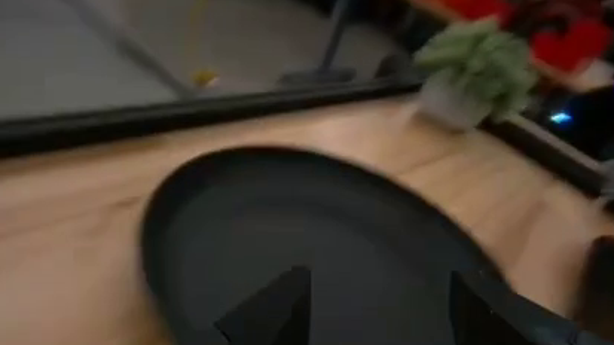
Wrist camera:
i need the depth for pixel (72, 318)
Reply in plain English. Maybe 24.0 centimetres.
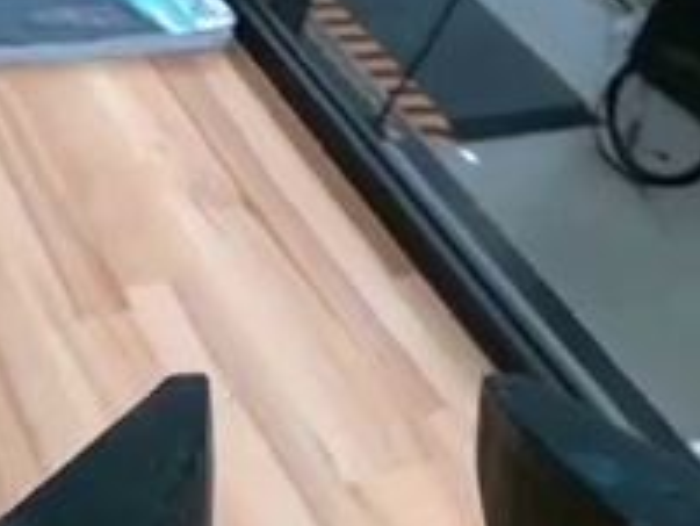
i need the depth for pixel (572, 472)
Reply in plain English. Maybe 8.4 centimetres.
